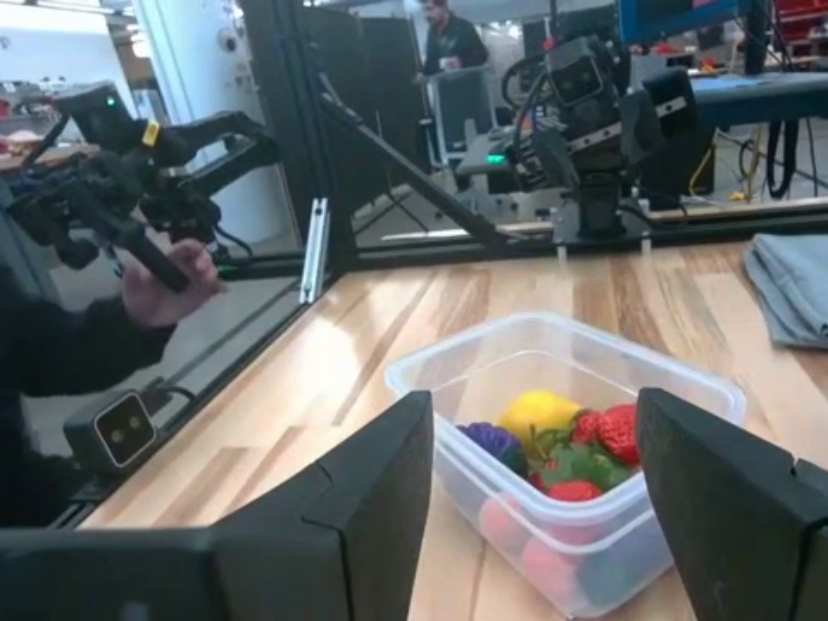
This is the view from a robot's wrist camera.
[INFO] alignment offset from the tool axis to the red strawberry seen at [616, 420]: Right by 2 in; down by 4 in
[INFO] the box seen at [525, 352] observed depth: 15 in
[INFO] the red strawberry seen at [616, 420] ahead of fingertips along the approach axis: 7 in
